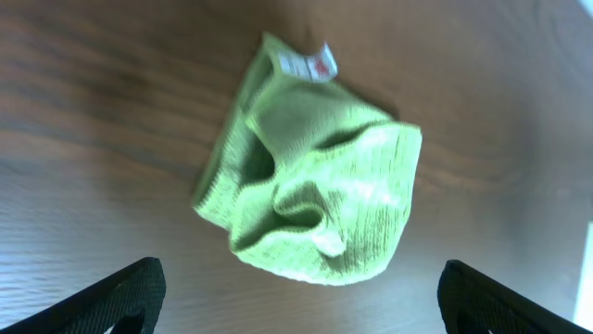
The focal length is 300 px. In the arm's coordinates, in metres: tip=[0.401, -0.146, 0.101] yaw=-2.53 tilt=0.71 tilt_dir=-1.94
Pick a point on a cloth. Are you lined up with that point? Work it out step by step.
Cloth: at (306, 185)
Where the gripper would land if lowered straight down: (201, 214)
Error right in the image ~ 0.067 m
Error up in the image ~ 0.013 m
Image right, in the arm's axes = (cos(yaw), sin(yaw)) = (cos(-2.53), sin(-2.53)) = (-0.819, -0.574)
Image up, in the arm's axes = (-sin(yaw), cos(yaw)) = (0.574, -0.819)
Move = error right * image right + error up * image up = 0.067 * (-0.819, -0.574) + 0.013 * (0.574, -0.819) = (-0.047, -0.049) m
New position = tip + move = (0.401, -0.146) + (-0.047, -0.049) = (0.354, -0.195) m
Length of the move = sqrt((-0.047)**2 + (-0.049)**2) = 0.068 m
Lined up (within 0.02 m)? 0.068 >= 0.02, so no
